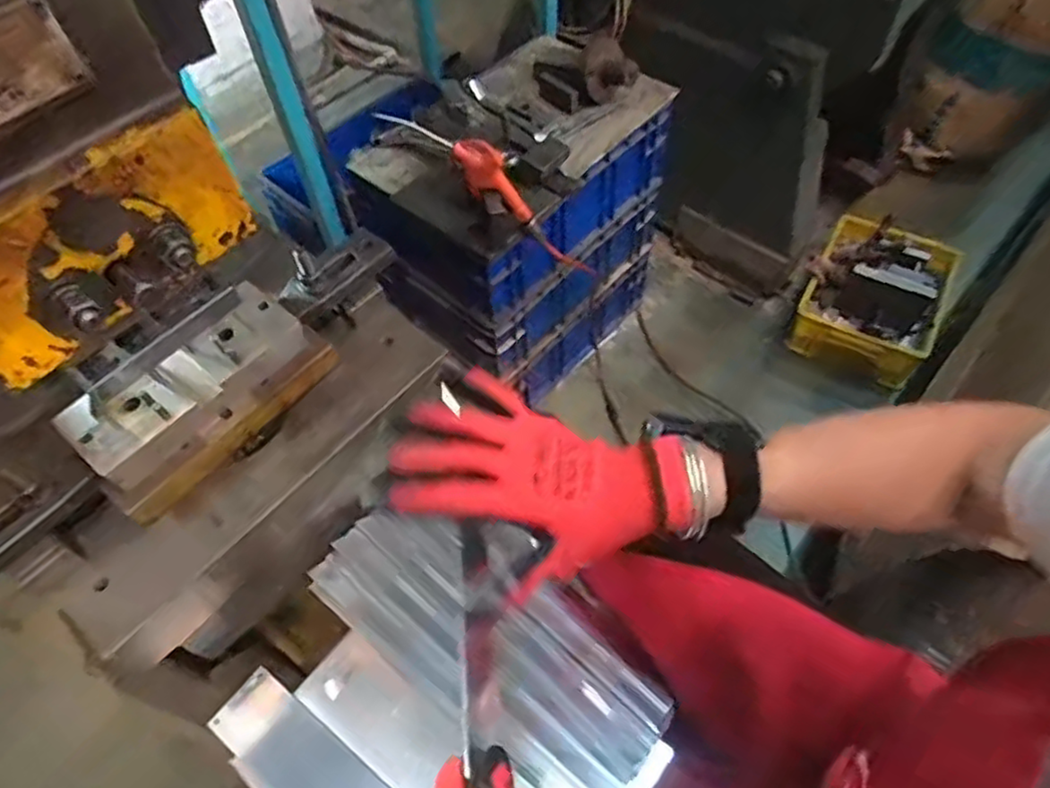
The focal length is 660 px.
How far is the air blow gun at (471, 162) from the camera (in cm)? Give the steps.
Edge pixels: (387, 113), (534, 232)
True span ≈ 24.3 cm
Span in the image = sqrt((534 - 387)^2 + (232 - 113)^2) = 189 px
Depth = focal length * true span / span in the image = 660 * 24.3 / 189 = 84.9 cm
